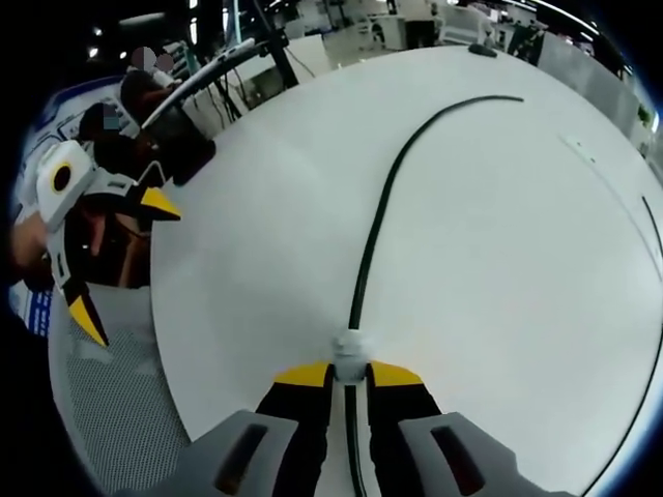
What's the camera's distance to the surface at <477, 168>? A rough figure will do. Don't use digits.
seventeen centimetres
Hey, which is nearer the camera, the surface at <487, 300> or the surface at <197, 221>?
the surface at <487, 300>
Tell me the distance between the surface at <366, 192> and the surface at <283, 127>. A rough figure will do. Don't use digits.
nineteen centimetres
How far from the surface at <487, 300> is the surface at <258, 296>? A rough figure will do. Don't use digits.
seventeen centimetres
Quick one: the surface at <387, 109> nearer the lens than the surface at <283, 127>? Reply YES or NO.
YES
